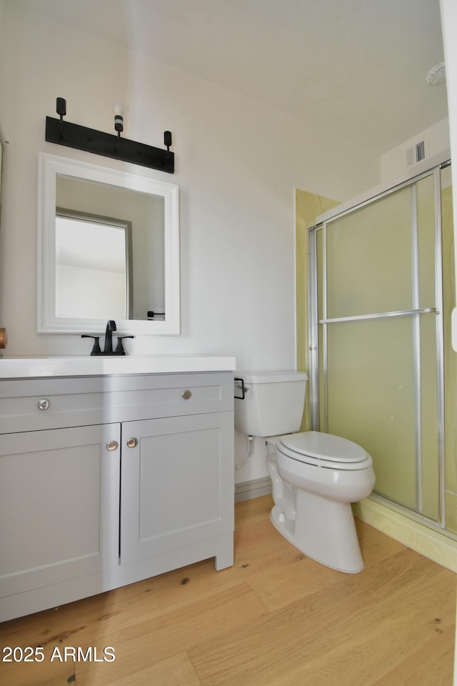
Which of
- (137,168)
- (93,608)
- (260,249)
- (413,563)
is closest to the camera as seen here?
(93,608)

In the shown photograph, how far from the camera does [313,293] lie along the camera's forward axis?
6.86 feet

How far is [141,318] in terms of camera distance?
61.7 inches

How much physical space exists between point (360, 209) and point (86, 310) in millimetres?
1577

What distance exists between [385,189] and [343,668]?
6.37ft

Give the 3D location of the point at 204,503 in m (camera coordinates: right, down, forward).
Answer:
(-0.09, 0.61, 1.21)

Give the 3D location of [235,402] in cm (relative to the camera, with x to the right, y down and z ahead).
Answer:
(4, 32, 170)

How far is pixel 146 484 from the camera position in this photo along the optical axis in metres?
1.11

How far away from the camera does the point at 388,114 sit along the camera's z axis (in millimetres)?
2043

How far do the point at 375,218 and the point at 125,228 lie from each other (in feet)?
4.39

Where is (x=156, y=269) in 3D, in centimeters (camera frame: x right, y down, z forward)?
(-37, -37, 162)

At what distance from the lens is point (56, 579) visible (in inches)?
38.9

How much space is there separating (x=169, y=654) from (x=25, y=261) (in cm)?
149

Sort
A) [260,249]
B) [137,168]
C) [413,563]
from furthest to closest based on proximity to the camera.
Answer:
[260,249] > [137,168] > [413,563]

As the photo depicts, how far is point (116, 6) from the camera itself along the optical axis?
1.38m

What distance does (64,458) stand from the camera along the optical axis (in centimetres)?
100

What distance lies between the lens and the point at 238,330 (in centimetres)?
183

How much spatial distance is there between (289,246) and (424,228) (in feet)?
2.47

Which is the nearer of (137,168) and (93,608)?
(93,608)

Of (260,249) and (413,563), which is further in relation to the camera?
(260,249)

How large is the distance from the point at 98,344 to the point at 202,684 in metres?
1.20

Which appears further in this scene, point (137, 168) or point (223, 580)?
point (137, 168)

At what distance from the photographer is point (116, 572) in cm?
107
